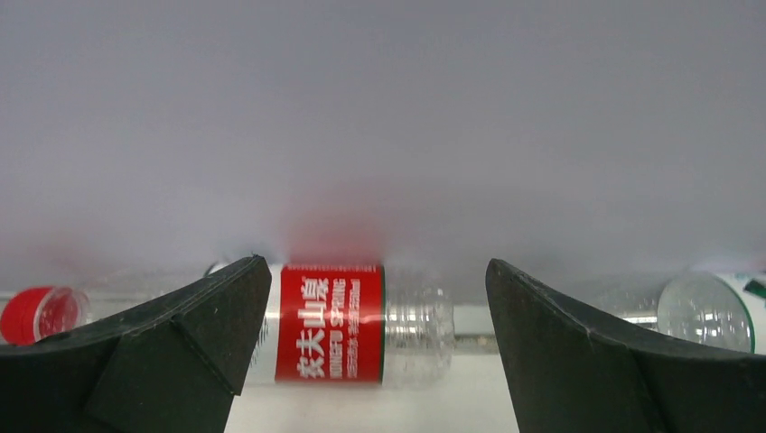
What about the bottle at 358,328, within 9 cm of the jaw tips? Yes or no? yes
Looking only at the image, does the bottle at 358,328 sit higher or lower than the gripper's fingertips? lower
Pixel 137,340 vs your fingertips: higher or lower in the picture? lower
